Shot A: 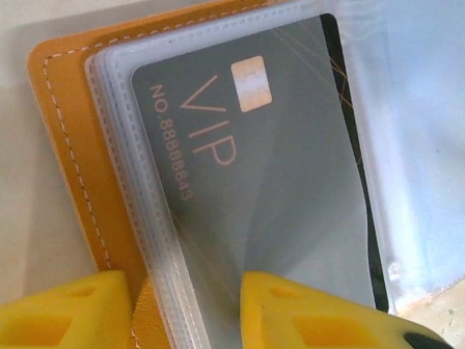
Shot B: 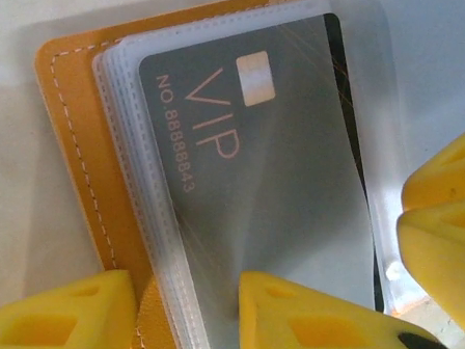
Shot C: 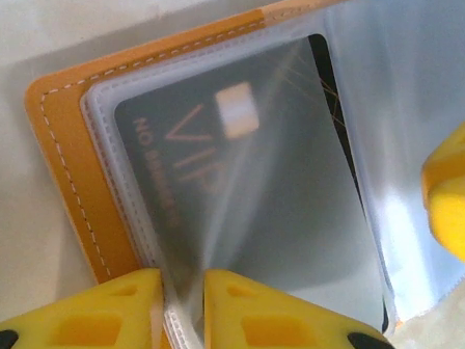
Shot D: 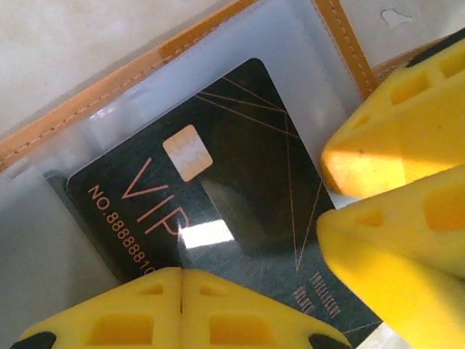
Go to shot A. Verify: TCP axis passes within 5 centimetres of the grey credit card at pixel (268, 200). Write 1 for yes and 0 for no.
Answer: 1
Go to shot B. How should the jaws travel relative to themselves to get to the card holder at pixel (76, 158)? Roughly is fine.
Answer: left by 2 centimetres, up by 3 centimetres, forward by 1 centimetre
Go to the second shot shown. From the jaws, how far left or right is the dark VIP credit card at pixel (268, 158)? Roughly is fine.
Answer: right by 2 centimetres
